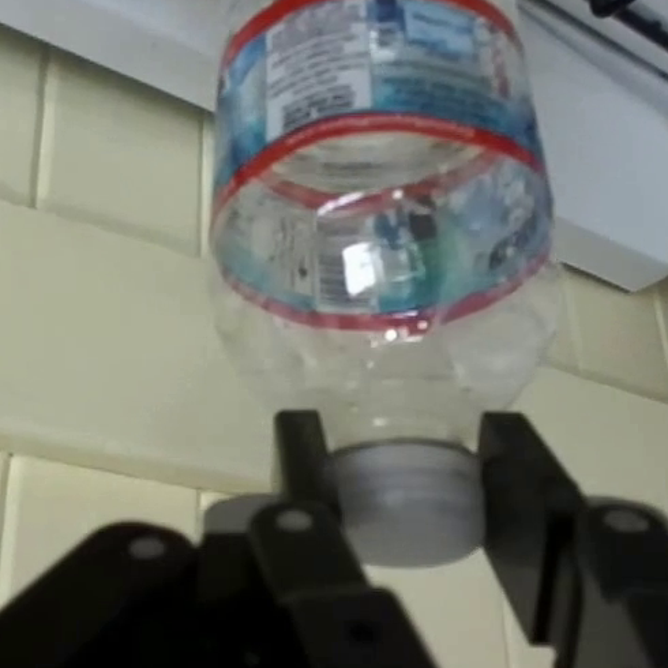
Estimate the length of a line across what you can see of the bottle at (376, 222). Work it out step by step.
True span ≈ 6.3 cm
Opposite edges: (213, 222), (550, 222)
Span in pixels = 550 - 213 = 337 px
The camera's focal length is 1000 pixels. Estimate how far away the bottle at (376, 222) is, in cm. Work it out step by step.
Distance from the camera = focal length * true span / span in pixels = 1000 * 6.3 / 337 = 18.7 cm
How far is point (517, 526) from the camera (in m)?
0.15
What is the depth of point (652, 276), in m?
0.60
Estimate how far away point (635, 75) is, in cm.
58.5
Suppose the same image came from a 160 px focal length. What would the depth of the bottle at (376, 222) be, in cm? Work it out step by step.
Distance from the camera = focal length * true span / span in pixels = 160 * 6.3 / 337 = 3.0 cm
